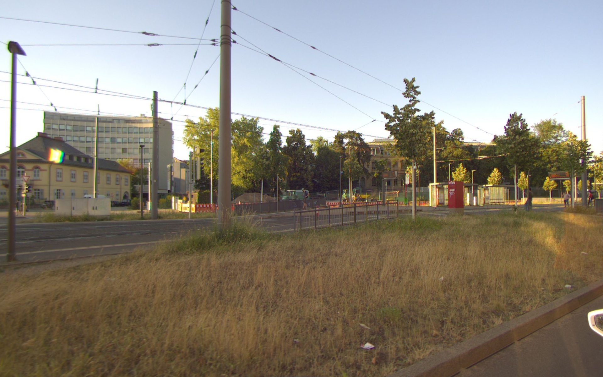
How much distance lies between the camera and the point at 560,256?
23.2ft

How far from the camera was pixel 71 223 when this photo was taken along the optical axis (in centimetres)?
1552

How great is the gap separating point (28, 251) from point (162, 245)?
3104mm

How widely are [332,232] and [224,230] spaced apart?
371cm

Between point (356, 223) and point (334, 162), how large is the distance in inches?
2518

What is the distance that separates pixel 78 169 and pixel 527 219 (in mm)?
82629

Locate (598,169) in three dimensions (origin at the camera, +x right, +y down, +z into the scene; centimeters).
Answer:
(2898, -205, 3038)

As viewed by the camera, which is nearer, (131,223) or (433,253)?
(433,253)

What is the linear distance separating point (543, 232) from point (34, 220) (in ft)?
81.6

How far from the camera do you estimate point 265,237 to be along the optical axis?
29.4 feet

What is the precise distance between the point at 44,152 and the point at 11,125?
7387 cm

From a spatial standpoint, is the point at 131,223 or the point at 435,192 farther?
the point at 435,192

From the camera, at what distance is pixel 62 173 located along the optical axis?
65614mm

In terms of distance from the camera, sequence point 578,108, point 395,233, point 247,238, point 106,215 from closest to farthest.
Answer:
point 247,238
point 395,233
point 106,215
point 578,108

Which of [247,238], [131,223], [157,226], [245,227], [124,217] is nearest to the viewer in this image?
[247,238]

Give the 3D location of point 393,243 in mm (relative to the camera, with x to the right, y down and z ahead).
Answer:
(2687, 1496, 9220)

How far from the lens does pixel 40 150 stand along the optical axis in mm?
63334

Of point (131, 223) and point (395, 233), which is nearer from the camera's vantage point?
point (395, 233)

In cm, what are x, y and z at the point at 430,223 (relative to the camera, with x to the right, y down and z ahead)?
(521, 129, 1267)

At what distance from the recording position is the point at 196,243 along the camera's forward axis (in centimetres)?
813

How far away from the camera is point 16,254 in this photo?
6879 millimetres

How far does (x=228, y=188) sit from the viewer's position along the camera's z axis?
29.9 feet

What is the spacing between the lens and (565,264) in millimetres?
6199
